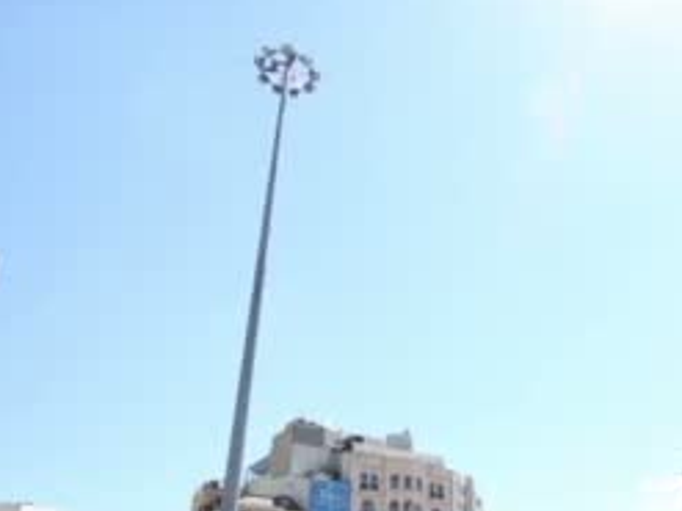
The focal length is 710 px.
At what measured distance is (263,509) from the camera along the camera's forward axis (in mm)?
65171

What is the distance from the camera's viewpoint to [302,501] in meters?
68.5

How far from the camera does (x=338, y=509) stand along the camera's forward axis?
222ft

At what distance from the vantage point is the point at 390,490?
235 feet

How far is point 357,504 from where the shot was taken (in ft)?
231

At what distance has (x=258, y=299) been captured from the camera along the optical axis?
67.9 ft

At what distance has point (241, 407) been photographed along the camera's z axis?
18.8 m
